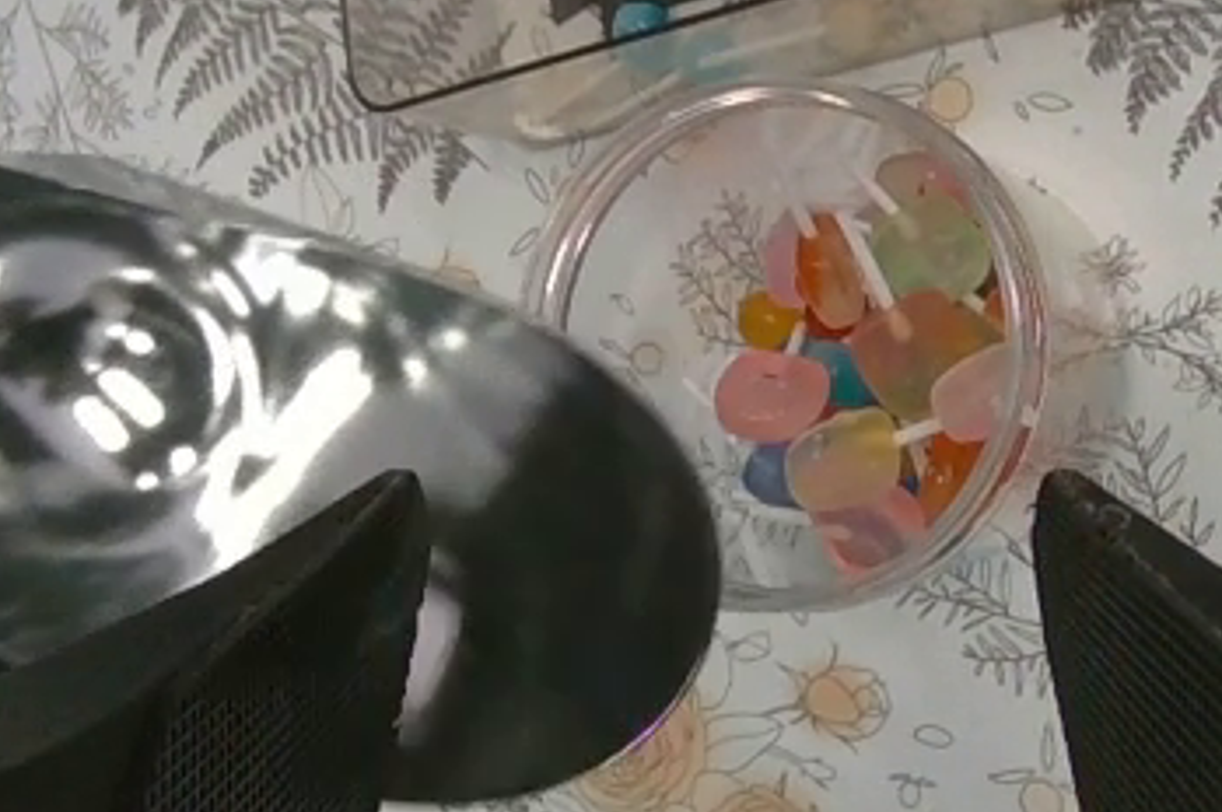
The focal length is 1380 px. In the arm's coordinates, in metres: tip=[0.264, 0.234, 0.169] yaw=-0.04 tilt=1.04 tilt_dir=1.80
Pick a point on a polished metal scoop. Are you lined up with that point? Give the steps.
Polished metal scoop: at (103, 376)
Where the gripper would land if lowered vertically: (727, 500)
Gap right in the picture ≈ -0.067 m
Gap up in the picture ≈ 0.013 m
Picture right, in the arm's axes = (cos(yaw), sin(yaw)) = (cos(-0.04), sin(-0.04)) = (0.999, -0.040)
Picture up, in the arm's axes = (-sin(yaw), cos(yaw)) = (0.040, 0.999)
Move = gap right × picture right + gap up × picture up = -0.067 × (0.999, -0.040) + 0.013 × (0.040, 0.999) = (-0.066, 0.016) m
Target = tip + move = (0.264, 0.234) + (-0.066, 0.016) = (0.198, 0.250) m
Distance to move = √((-0.066)² + 0.016²) = 0.068 m
Lined up (within 0.02 m)? 0.068 ≥ 0.02, so no
